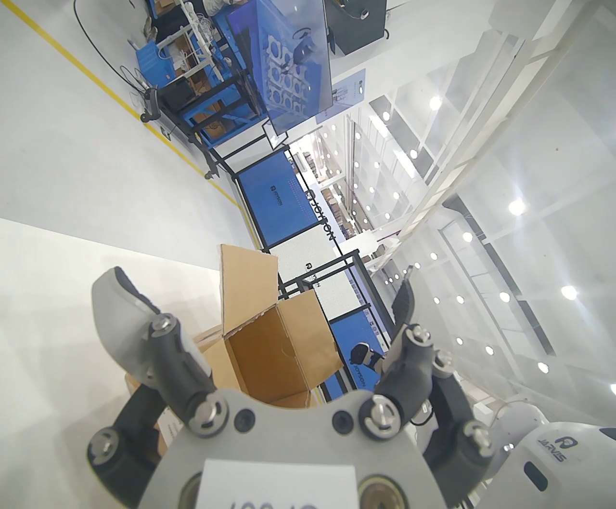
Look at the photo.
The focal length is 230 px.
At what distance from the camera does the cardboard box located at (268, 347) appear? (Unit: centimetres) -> 58.1 centimetres.
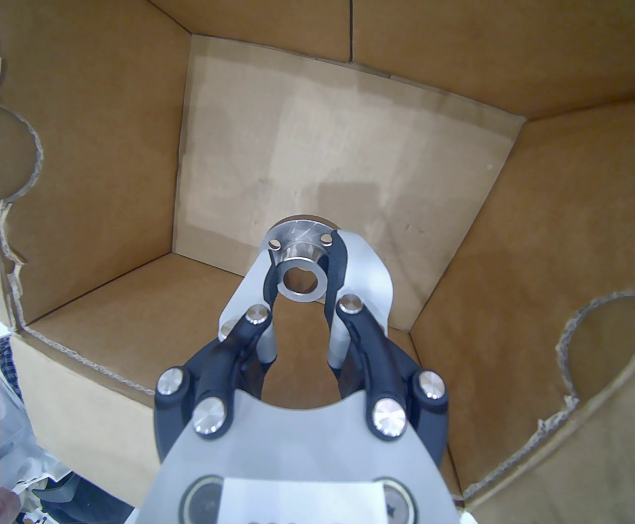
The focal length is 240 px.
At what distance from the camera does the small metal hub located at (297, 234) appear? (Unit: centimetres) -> 12.0 centimetres.
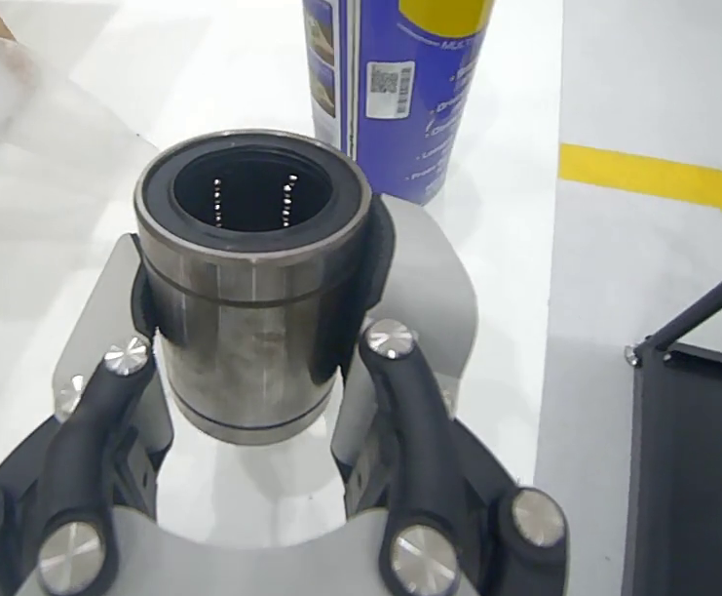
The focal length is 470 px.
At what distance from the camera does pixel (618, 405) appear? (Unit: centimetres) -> 84.1 centimetres.
